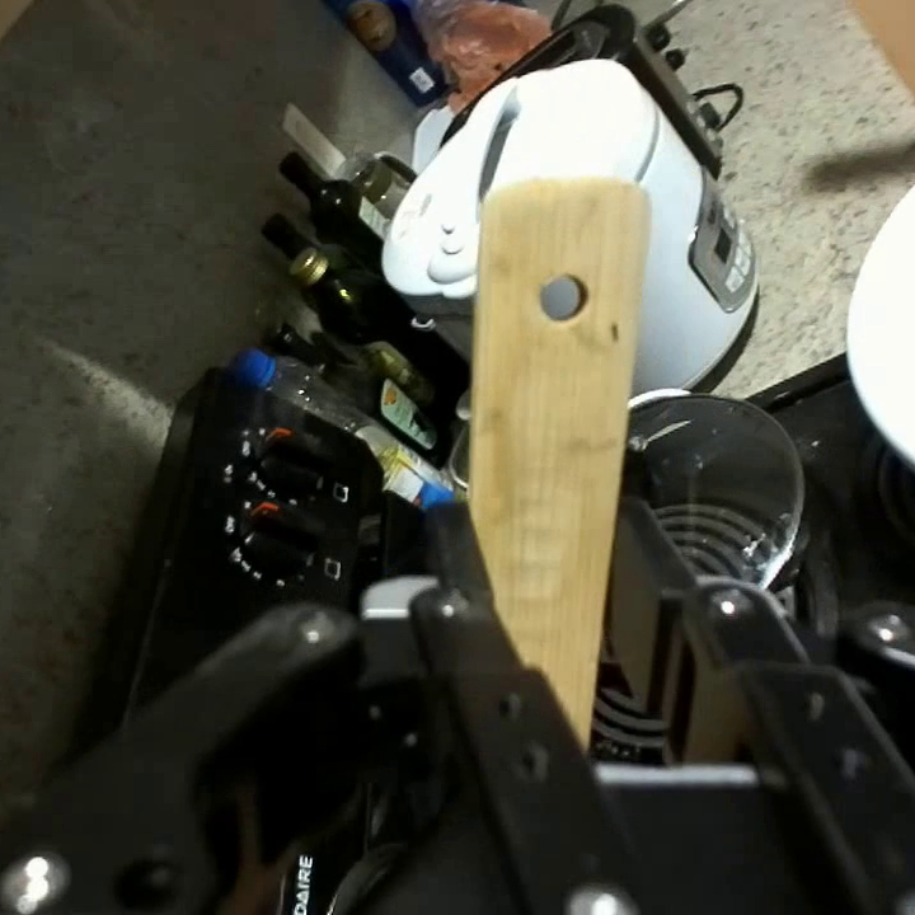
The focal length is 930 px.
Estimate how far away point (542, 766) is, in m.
0.09
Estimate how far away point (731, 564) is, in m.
0.62
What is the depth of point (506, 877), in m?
0.07
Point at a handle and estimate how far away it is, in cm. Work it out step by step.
Pixel: (563, 226)
Edges: (471, 451), (621, 461)
Size in the image = sqrt((621 - 471)^2 + (461 - 451)^2) = 150 px
Actual size: about 2.4 cm
Depth = focal length * actual size / size in the image = 930 * 2.4 / 150 = 14.9 cm
